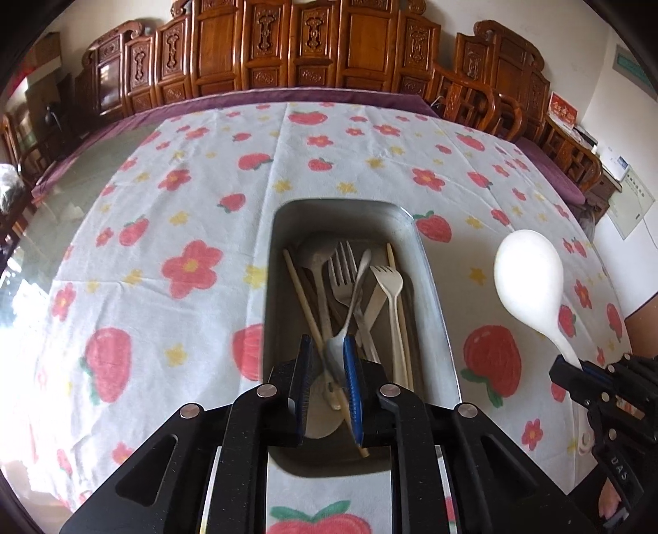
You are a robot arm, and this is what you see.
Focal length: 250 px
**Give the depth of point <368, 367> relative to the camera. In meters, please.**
Roughly 0.094 m.

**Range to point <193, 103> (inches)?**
I'd estimate 31.9 in.

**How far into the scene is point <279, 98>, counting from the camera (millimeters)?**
The camera is 790 mm from point <279, 98>.

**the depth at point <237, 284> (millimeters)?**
The depth is 226 mm.

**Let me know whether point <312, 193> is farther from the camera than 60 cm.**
no

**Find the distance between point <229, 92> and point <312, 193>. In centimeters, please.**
Approximately 105.6 cm.

